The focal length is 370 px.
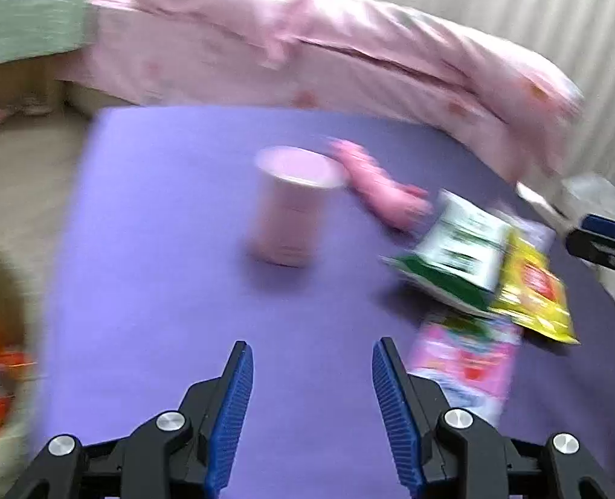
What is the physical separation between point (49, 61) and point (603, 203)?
280.6 centimetres

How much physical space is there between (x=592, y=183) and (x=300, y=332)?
2102 millimetres

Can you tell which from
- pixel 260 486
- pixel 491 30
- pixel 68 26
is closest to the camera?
pixel 260 486

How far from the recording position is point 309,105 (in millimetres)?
749

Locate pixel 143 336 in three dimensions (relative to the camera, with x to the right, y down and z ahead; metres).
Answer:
(-0.092, 0.048, 0.189)

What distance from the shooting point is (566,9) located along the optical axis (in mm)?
1439

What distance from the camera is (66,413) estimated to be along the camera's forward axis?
0.464ft

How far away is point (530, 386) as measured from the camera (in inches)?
8.63

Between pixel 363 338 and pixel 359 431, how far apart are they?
0.064 m

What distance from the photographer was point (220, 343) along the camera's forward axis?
0.200 metres

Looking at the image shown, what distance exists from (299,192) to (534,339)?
22.3 centimetres

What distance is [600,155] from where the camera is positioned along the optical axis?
1.690 metres

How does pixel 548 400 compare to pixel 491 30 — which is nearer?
pixel 548 400

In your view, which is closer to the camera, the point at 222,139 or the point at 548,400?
the point at 548,400

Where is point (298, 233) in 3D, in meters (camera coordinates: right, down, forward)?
(-0.006, -0.011, 0.242)

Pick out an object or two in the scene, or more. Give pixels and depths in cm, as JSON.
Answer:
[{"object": "purple table", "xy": [170, 251], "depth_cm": 24.5}, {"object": "pink cup", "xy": [293, 206], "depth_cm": 22.9}, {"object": "yellow packet", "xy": [535, 294], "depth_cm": 27.6}, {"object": "pink packet", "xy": [466, 366], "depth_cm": 20.5}]

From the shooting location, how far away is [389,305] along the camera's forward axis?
0.252m

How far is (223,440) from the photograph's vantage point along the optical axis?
0.246 feet
